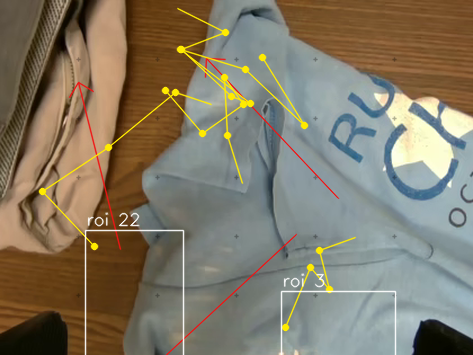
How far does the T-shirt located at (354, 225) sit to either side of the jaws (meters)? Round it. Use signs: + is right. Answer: 0.09
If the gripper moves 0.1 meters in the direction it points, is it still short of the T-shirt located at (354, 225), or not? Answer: Yes.
